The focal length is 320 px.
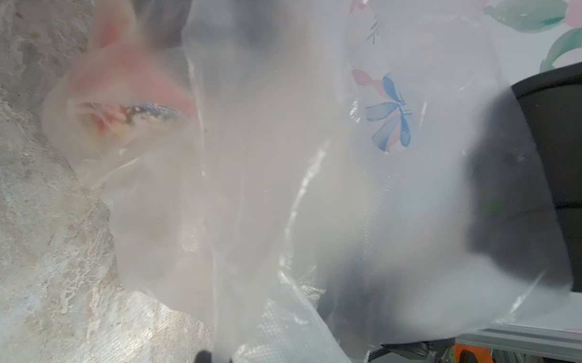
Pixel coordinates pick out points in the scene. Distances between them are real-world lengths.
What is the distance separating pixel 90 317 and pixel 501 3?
656mm

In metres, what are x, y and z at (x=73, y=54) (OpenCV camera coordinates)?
(-0.190, -0.106, 0.248)

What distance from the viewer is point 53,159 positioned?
22.4 centimetres

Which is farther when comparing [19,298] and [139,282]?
[139,282]

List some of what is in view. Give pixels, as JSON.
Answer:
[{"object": "clear plastic carrier bag", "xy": [263, 187]}]

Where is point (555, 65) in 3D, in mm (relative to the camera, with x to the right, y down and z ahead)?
(359, -154, 548)

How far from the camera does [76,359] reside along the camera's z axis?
218 mm

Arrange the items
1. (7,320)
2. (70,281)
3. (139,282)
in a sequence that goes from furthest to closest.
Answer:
(139,282) > (70,281) > (7,320)

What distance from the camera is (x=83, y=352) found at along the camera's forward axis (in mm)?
223

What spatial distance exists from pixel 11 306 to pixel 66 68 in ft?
0.602

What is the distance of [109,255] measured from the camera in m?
0.249

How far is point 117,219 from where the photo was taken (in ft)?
0.822

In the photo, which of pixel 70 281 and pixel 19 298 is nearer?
pixel 19 298

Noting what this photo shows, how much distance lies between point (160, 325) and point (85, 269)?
86mm

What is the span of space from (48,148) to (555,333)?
0.816 metres

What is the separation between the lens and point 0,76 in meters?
0.202

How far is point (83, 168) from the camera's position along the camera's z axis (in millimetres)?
239

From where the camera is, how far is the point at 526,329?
68.7cm
